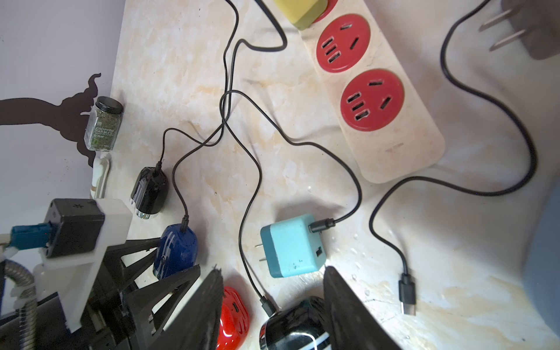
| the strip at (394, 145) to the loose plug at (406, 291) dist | 9.3 centimeters |
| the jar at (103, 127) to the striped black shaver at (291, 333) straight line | 49.4 centimeters |
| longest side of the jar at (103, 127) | 11.4 centimeters |
